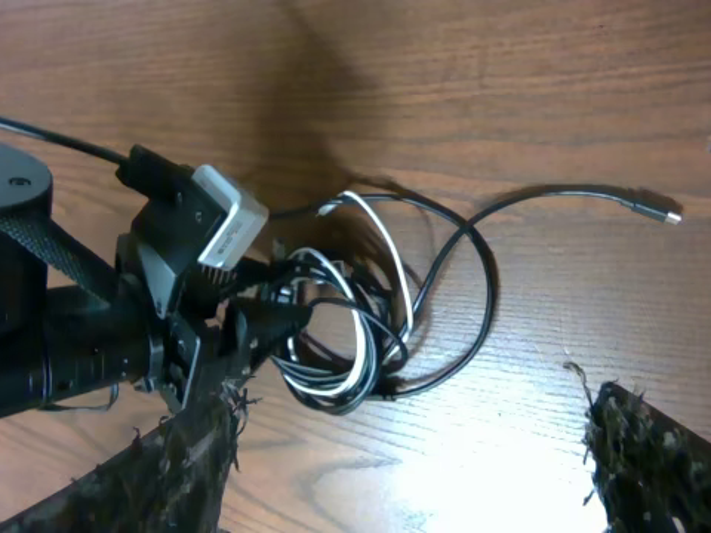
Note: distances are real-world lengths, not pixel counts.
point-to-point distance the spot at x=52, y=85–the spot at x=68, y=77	26 mm.
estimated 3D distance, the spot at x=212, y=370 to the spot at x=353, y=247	135 mm.
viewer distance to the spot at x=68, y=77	486 mm.
